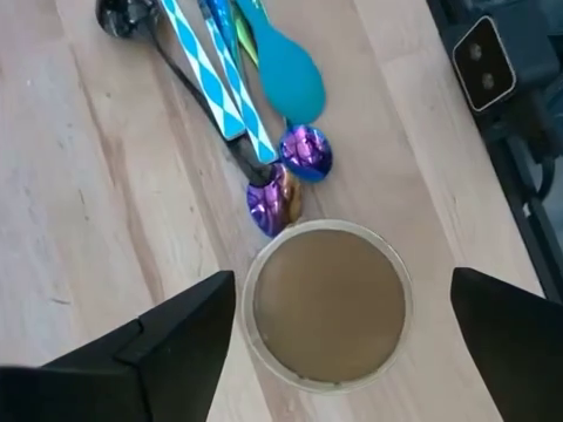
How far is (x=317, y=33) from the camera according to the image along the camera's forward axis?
246mm

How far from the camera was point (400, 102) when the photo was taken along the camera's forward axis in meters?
0.238

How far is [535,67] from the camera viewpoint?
183 millimetres

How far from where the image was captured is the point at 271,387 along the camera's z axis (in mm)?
232

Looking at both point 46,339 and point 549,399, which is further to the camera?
point 46,339

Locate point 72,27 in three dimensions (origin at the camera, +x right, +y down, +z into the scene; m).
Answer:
(-0.139, -0.122, 0.262)

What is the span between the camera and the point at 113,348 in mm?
64

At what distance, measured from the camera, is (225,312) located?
98mm

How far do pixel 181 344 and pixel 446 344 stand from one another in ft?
0.660

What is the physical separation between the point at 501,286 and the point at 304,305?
58 mm

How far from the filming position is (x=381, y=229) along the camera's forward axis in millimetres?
233

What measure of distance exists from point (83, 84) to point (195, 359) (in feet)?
0.786

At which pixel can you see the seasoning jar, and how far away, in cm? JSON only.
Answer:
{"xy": [327, 301], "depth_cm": 12.0}

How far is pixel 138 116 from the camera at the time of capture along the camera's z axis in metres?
0.253

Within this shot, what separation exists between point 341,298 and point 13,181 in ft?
0.796

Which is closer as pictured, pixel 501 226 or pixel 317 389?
pixel 317 389

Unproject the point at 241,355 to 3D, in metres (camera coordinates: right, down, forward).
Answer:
(-0.025, 0.090, 0.235)
